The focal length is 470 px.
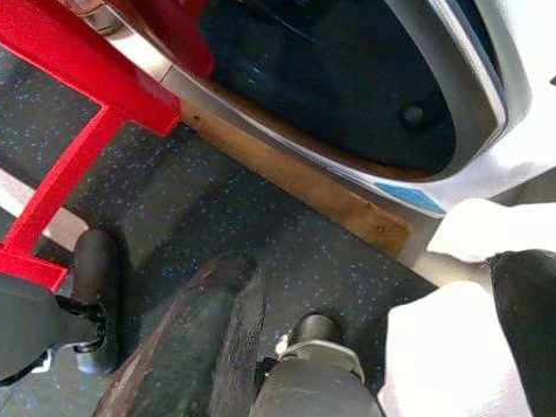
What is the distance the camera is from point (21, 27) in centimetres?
40.6

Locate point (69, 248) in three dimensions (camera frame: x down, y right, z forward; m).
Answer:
(0.056, -0.292, 0.674)

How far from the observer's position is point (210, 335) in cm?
6.6

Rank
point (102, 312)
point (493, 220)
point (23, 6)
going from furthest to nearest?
point (102, 312) > point (23, 6) > point (493, 220)

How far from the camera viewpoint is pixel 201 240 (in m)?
0.66

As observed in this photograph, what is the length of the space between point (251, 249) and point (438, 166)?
327 mm

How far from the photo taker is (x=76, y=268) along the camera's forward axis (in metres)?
0.65

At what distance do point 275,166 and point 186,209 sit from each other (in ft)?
0.47

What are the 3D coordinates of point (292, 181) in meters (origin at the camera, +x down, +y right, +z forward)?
(-0.039, 0.023, 0.696)

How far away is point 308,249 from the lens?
63.9cm

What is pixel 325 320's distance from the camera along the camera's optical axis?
61.0 centimetres

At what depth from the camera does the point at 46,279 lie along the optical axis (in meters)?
0.63

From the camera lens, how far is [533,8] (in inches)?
7.03

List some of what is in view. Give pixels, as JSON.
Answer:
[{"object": "white cloth", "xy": [478, 351]}]

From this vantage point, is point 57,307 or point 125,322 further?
point 125,322

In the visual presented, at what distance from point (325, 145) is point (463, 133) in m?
0.30

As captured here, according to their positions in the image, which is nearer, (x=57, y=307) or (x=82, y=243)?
(x=57, y=307)

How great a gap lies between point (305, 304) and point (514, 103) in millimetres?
439
